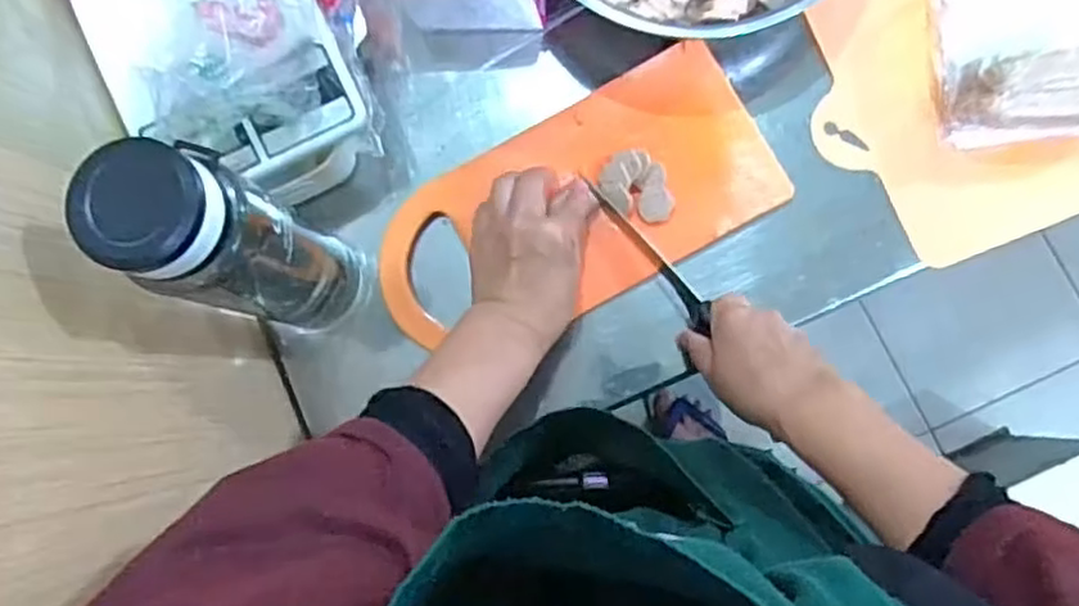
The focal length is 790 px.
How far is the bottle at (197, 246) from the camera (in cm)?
48.6
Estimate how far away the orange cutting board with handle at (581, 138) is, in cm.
58.2
